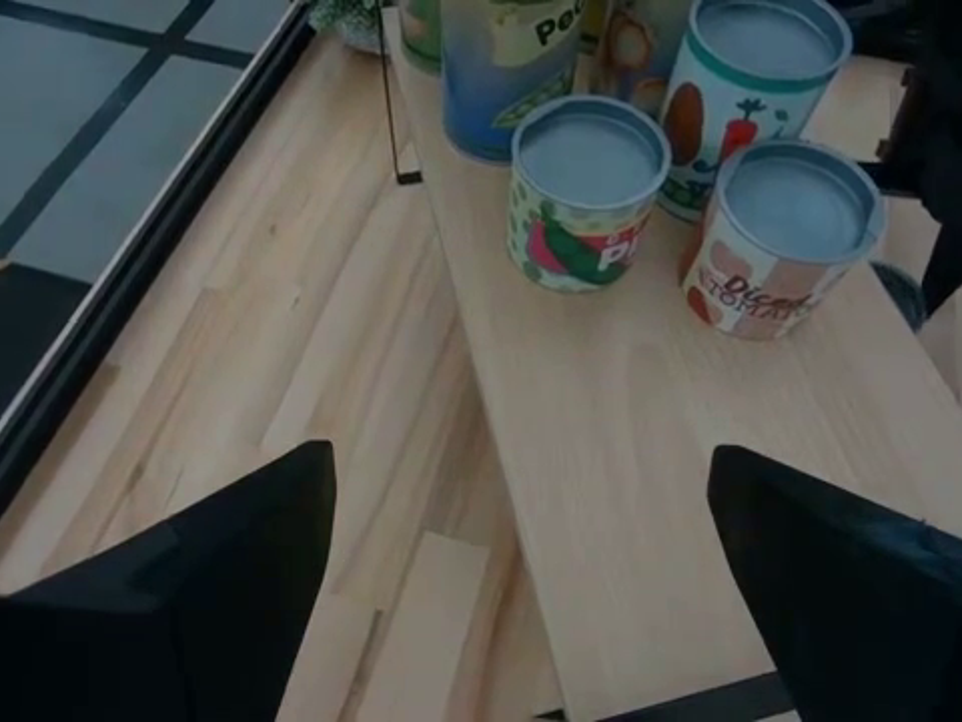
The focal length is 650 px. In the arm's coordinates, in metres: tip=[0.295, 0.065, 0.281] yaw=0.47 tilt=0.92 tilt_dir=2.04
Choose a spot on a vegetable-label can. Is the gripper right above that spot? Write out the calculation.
Vegetable-label can: pixel (510, 39)
Spot straight below the gripper: (498, 688)
Error right in the image ≈ 0.002 m
Error up in the image ≈ 0.213 m
Image right, in the arm's axes = (cos(yaw), sin(yaw)) = (cos(0.47), sin(0.47)) = (0.892, 0.453)
Image up, in the arm's axes = (-sin(yaw), cos(yaw)) = (-0.453, 0.892)
Move = error right × image right + error up × image up = 0.002 × (0.892, 0.453) + 0.213 × (-0.453, 0.892) = (-0.095, 0.191) m
New position = tip + move = (0.295, 0.065) + (-0.095, 0.191) = (0.200, 0.256) m
Length of the move = √((-0.095)² + 0.191²) = 0.213 m
Lined up (within 0.02 m)? 0.213 ≥ 0.02, so no
